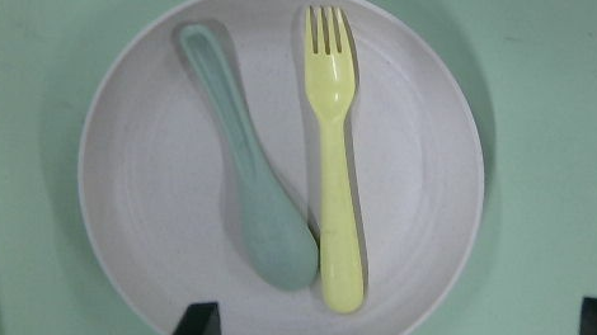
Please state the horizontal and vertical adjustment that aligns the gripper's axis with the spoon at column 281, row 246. left 5.2 centimetres; down 3.5 centimetres
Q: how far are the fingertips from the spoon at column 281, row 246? 16.4 centimetres
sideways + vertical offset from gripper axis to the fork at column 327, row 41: left 2.6 centimetres; up 7.5 centimetres
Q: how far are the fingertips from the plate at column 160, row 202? 19.4 centimetres
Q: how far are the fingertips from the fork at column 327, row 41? 16.6 centimetres
